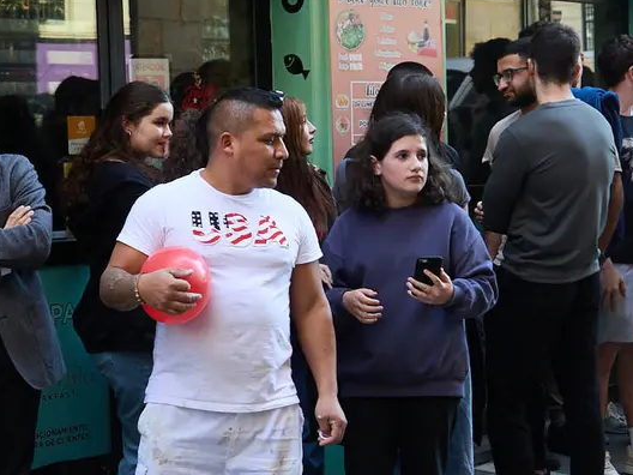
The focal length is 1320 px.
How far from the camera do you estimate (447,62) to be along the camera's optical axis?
26.6 feet

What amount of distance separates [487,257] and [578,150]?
91 cm

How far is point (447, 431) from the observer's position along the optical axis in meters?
4.90

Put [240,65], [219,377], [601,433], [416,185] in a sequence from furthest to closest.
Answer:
[240,65] → [601,433] → [416,185] → [219,377]

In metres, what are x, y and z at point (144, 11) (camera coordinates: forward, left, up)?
(6.57, 0.84, 1.11)

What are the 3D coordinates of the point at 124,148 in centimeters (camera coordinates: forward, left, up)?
(554, 79, 37)

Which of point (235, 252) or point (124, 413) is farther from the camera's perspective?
point (124, 413)

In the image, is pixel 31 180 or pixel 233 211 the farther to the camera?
pixel 31 180

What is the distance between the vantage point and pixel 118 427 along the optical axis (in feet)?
20.2

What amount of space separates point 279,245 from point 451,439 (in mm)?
1444

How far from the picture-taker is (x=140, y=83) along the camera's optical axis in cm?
555

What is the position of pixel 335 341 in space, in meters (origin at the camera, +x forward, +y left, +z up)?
(4.61, -0.07, -0.36)

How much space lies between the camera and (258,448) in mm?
4075

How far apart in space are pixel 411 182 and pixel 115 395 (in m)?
1.70

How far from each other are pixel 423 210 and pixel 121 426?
180cm

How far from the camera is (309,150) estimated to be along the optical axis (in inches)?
214

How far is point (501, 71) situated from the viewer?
7207mm

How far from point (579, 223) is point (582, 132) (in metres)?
0.39

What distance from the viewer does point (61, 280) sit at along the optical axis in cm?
599

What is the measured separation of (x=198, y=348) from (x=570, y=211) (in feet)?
7.22

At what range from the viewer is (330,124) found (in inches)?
275

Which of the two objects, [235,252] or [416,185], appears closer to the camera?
[235,252]

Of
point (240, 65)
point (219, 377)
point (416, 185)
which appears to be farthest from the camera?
point (240, 65)
